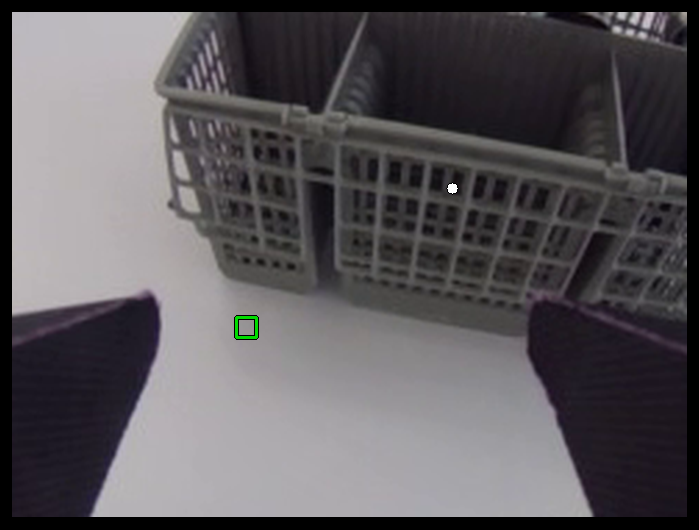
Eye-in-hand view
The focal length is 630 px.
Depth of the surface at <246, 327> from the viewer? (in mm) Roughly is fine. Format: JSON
{"estimate_mm": 283}
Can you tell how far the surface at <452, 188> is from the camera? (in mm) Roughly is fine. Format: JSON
{"estimate_mm": 205}
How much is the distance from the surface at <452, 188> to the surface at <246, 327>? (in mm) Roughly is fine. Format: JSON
{"estimate_mm": 124}
